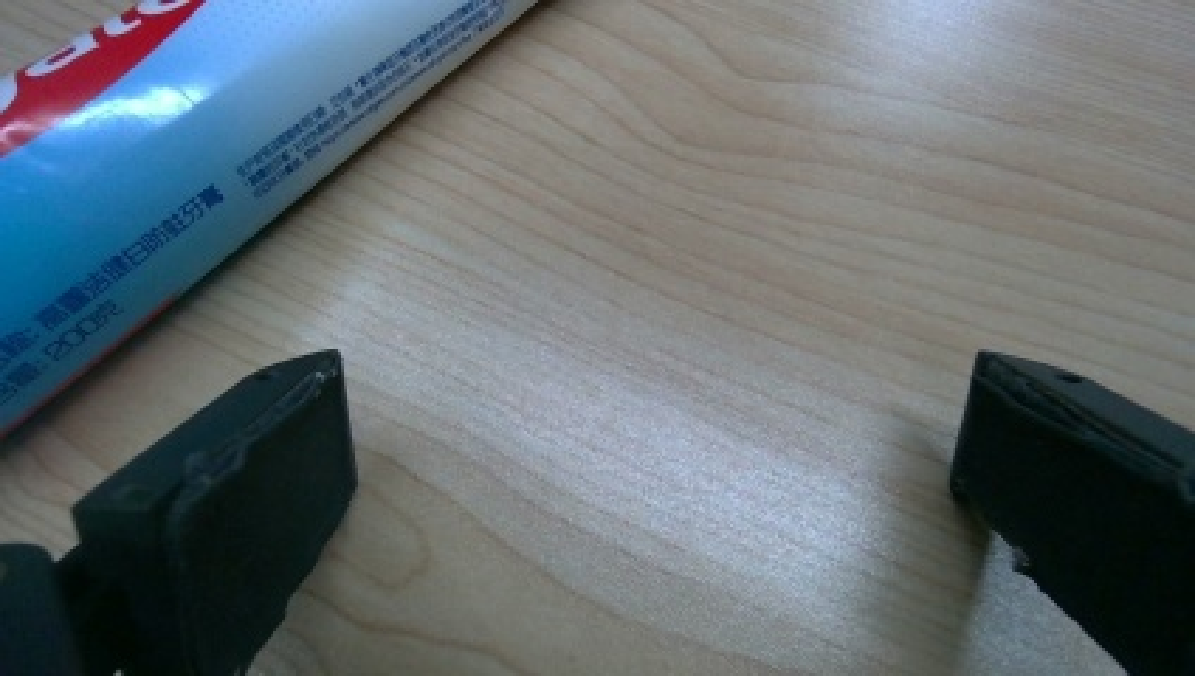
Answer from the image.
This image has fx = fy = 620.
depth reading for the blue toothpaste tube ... 92 mm
